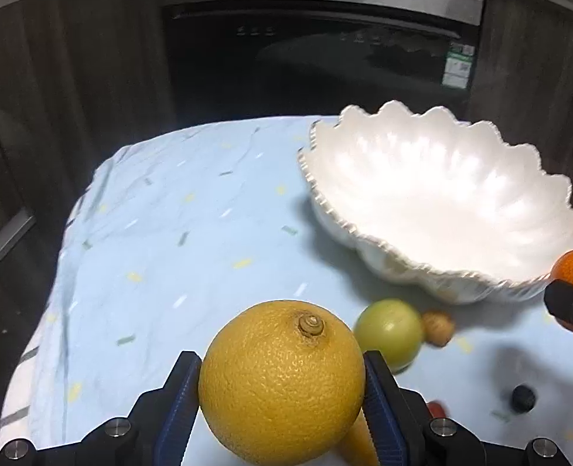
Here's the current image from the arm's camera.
* **front-most of the spot at pixel (449, 135), the spot at pixel (17, 435):** the spot at pixel (17, 435)
* **straight-line distance the spot at pixel (122, 87) to the spot at pixel (539, 39):** 29.9 inches
* **distance from camera to the spot at pixel (539, 39):** 16.6 inches
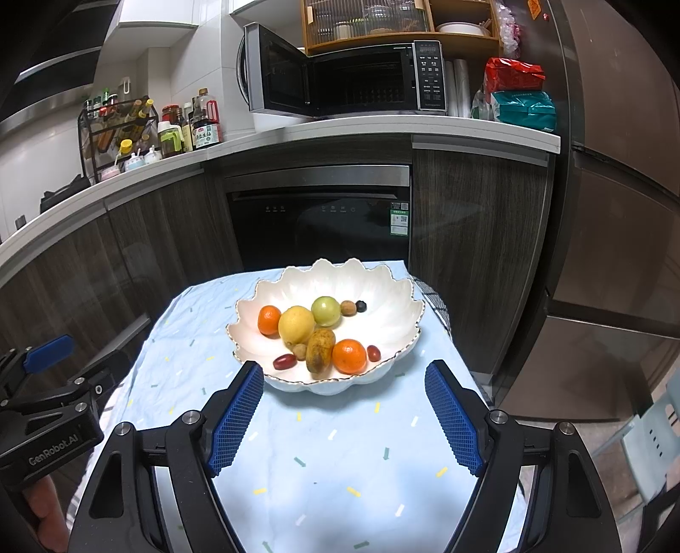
* **front-most of the spot at pixel (372, 311), the spot at pixel (344, 254):** the spot at pixel (372, 311)
* **straight-line distance the spot at pixel (413, 208) to the spot at pixel (546, 273):** 14.0 inches
* **distance from camera to the spot at pixel (413, 208):** 22.5 inches
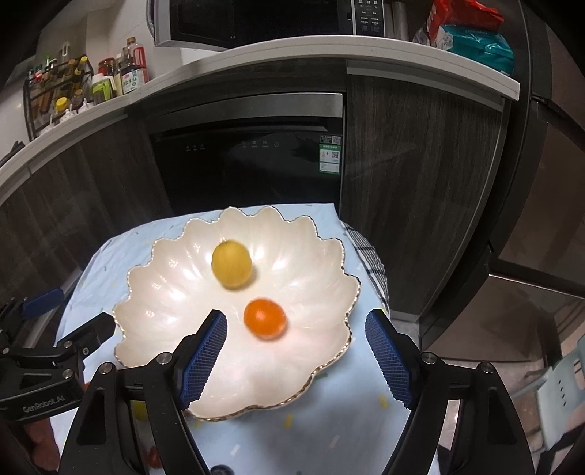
* **front-most of the spot at pixel (302, 250), the spot at pixel (149, 142):** the spot at pixel (302, 250)
* **straight-line distance the spot at pixel (223, 310) to the spot at pixel (149, 142):** 24.6 inches
* **distance from camera to the spot at pixel (223, 310):** 10.6 inches
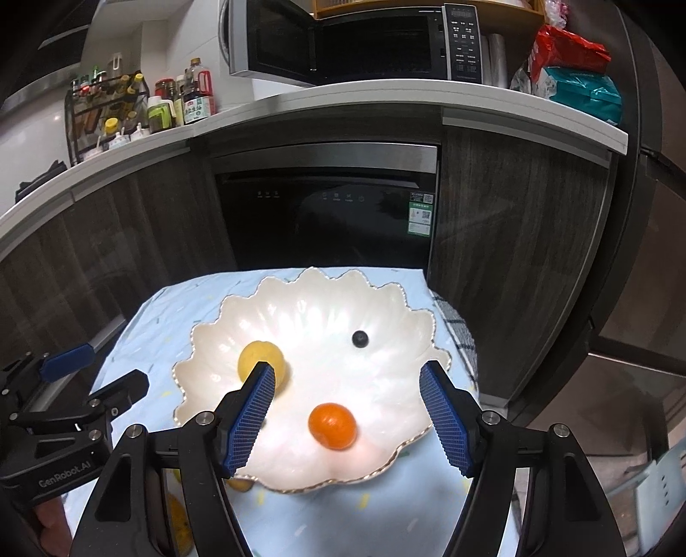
* **front-most of the spot at pixel (442, 95), the spot at pixel (464, 395):** the spot at pixel (464, 395)
* **straight-line distance the spot at pixel (464, 395) to the spot at pixel (364, 397):** 7.8 inches
* **distance from camera to the spot at pixel (491, 437):** 2.5 inches
